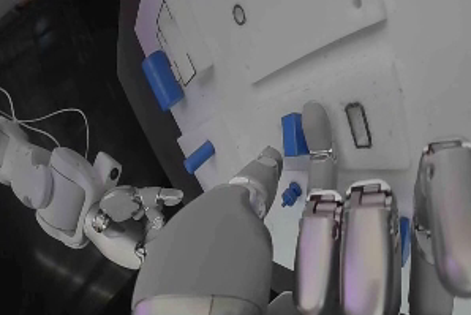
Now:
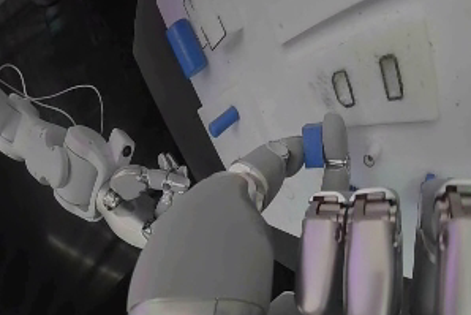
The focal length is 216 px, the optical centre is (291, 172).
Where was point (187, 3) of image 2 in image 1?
[160, 37]
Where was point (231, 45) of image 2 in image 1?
[204, 80]
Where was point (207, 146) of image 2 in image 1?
[189, 176]
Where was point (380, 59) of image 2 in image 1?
[346, 107]
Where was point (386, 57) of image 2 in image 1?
[352, 105]
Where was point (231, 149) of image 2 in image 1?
[211, 180]
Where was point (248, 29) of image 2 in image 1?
[219, 66]
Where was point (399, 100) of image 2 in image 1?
[367, 148]
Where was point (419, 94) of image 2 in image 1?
[388, 142]
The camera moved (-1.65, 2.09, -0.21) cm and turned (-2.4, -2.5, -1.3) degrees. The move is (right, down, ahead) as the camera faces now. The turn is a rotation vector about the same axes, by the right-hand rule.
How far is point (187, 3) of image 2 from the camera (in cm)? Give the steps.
Same point in image 1: (160, 37)
Lens distortion: too large to triangulate
Depth ≈ 20.6 cm
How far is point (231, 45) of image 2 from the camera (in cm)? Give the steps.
Same point in image 1: (204, 80)
Lens distortion: too large to triangulate
Depth ≈ 21.4 cm
